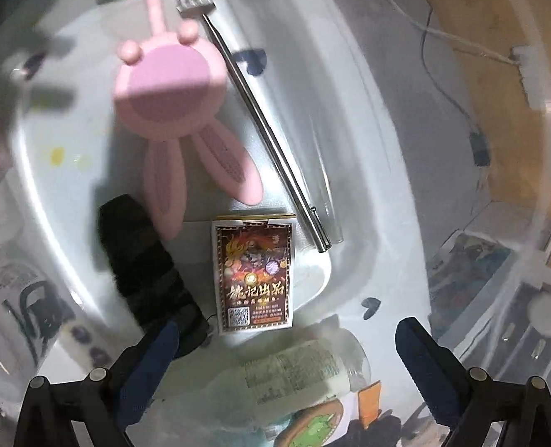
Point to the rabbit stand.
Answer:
(170, 90)

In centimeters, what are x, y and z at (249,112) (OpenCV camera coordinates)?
(-1.8, -7.3, 15.7)

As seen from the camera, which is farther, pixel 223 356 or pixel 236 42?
pixel 223 356

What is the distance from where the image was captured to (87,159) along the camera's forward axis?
0.13m

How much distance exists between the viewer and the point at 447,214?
23.6cm

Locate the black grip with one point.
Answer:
[141,260]

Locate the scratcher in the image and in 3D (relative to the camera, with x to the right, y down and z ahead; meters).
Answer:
(274, 148), at (-0.001, -0.050, 0.166)

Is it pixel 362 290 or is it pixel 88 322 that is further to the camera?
pixel 362 290

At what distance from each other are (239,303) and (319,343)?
0.07 m

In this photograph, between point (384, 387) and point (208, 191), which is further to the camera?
point (384, 387)

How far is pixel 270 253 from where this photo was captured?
0.16m

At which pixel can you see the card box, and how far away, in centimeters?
(254,274), 15.7 centimeters

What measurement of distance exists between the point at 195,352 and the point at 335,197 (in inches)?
6.26

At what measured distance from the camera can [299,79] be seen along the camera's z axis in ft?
0.54

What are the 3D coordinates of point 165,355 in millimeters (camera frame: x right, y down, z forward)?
(-44, 51, 85)

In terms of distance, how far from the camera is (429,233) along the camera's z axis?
8.99 inches

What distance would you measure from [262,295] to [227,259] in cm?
3.4

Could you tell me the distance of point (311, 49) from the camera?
161mm

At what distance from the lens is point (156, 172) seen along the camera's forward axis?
0.479ft

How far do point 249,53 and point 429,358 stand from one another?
0.646 feet

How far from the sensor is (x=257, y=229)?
152mm
